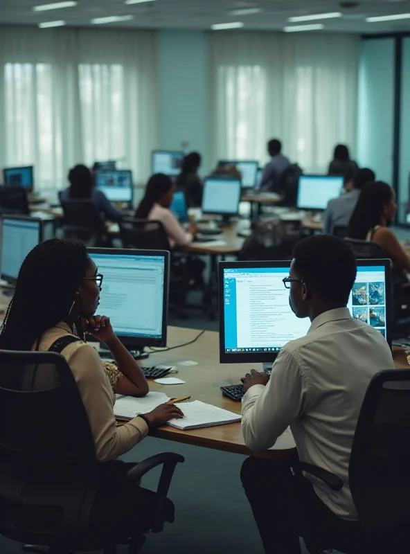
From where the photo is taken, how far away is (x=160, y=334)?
10.7 feet

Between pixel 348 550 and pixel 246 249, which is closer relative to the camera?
pixel 348 550

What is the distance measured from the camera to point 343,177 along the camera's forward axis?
893 centimetres

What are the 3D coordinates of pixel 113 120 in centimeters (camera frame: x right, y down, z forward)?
(-136, -233, 1298)

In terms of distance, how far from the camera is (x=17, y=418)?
2.29 metres

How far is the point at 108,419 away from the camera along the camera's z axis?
235 cm

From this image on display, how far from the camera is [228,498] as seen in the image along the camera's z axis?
3744 millimetres

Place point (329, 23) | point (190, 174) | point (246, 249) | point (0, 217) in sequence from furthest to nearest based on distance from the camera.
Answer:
1. point (329, 23)
2. point (190, 174)
3. point (246, 249)
4. point (0, 217)

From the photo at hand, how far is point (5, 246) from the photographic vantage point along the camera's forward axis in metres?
4.53

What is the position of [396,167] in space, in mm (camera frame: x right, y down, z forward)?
(2985, -1711, 13578)

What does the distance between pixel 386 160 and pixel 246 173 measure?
380 centimetres

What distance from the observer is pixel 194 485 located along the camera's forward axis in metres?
3.88

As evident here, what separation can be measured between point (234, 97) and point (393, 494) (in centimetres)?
1167

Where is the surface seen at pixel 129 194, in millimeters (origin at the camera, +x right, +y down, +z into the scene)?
(-860, -947, 9969)

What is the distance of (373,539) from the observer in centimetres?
229

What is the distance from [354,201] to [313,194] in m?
2.31

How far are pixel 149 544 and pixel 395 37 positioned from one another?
38.2 ft

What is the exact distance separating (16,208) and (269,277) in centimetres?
626

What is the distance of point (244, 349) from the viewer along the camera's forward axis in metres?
3.04

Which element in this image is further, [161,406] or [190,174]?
[190,174]

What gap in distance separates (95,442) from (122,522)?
292mm

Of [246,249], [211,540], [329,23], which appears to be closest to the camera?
[211,540]

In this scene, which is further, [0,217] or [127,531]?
[0,217]
